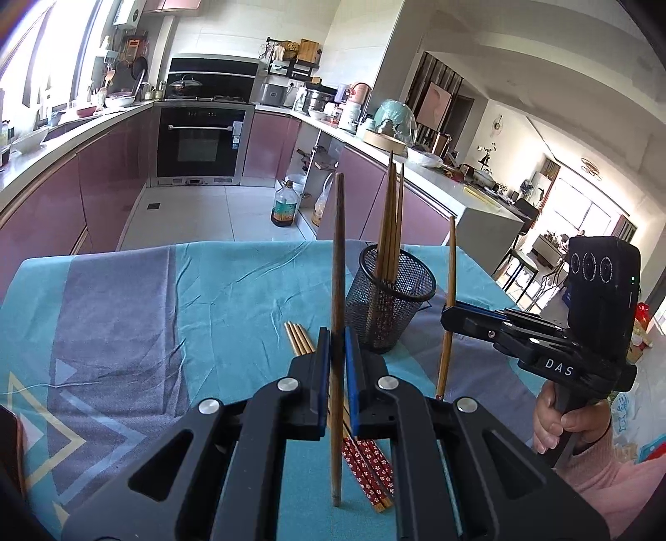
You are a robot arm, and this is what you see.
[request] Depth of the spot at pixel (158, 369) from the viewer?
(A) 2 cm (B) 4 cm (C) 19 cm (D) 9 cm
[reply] C
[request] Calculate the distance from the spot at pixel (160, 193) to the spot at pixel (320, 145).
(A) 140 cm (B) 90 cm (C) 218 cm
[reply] A
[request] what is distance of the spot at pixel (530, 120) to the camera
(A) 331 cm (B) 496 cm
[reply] A
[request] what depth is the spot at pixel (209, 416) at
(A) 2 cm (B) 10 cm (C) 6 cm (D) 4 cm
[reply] C
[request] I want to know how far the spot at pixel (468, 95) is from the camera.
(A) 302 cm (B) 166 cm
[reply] A
